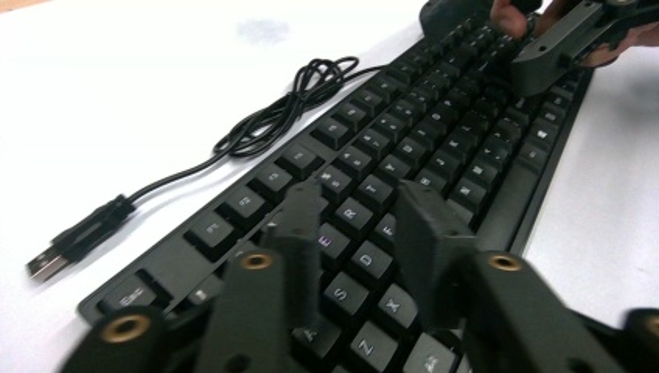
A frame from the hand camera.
distance to point (x=218, y=89) minus distance to the letter keys at (x=361, y=210):
8 centimeters
distance to point (x=128, y=117) minus distance to point (x=602, y=27):
6 centimeters
distance to point (x=174, y=111) minus distance to the loose USB plug at (x=73, y=240):
7 centimeters
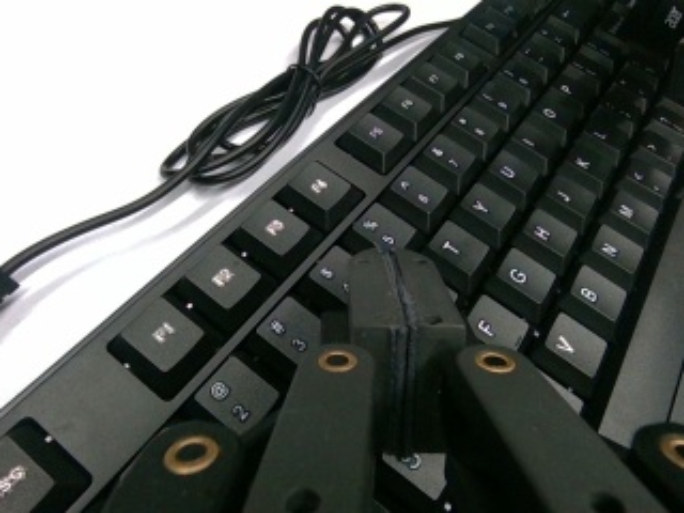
distance to point (x=499, y=191) minus distance to point (x=529, y=330):
2 centimeters
distance to point (x=631, y=105) minus distance to point (x=73, y=174):
3 centimeters
